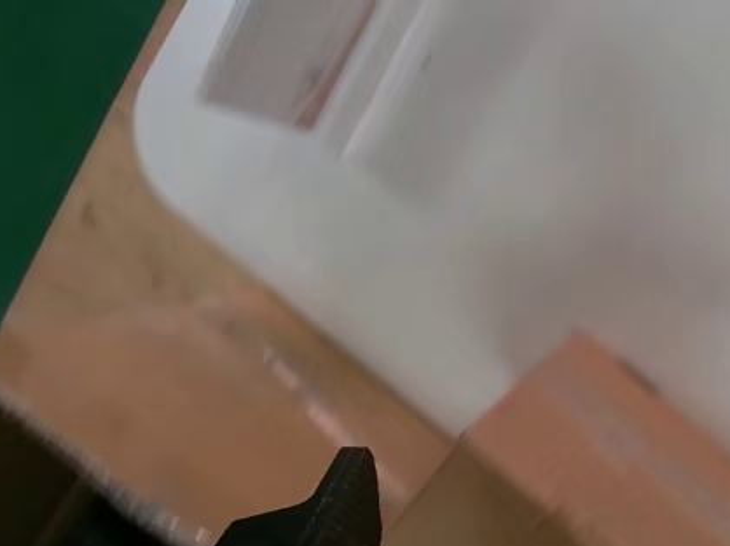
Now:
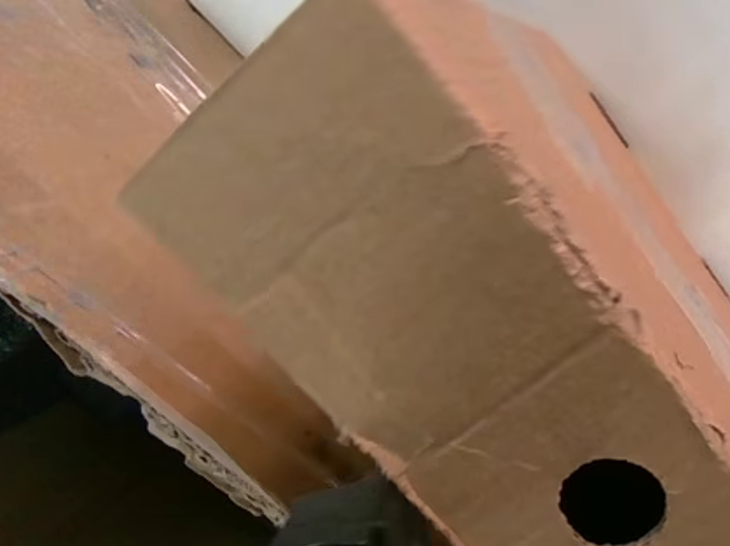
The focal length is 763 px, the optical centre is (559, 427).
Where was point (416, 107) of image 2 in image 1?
[526, 492]
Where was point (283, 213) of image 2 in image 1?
out of view
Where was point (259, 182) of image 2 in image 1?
[441, 539]
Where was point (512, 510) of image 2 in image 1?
out of view
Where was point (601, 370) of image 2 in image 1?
out of view
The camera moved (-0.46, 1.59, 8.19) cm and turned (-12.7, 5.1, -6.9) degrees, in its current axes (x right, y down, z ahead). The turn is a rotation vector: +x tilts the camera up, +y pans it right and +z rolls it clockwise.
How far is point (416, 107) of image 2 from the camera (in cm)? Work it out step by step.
Same point in image 1: (526, 492)
Lens distortion: small
Corrected for the turn = (526, 492) rotated by (12.7, -5.1, 6.9) degrees = (460, 314)
Shift in y = 314 - 107 = 207 px
Pixels from centre = 314 - 427 = -113 px
Depth = (focal length · move down - pixels from centre · move ahead) / shift = (763 · 1.59 - (-113) · 8.19) / 207 = (1213.17 - (-925.47)) / 207 = 2138.64 / 207 = 10.3 cm
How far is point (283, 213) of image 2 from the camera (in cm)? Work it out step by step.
Same point in image 1: out of view, so can't triangulate
Estimated depth ≈ 11.0 cm
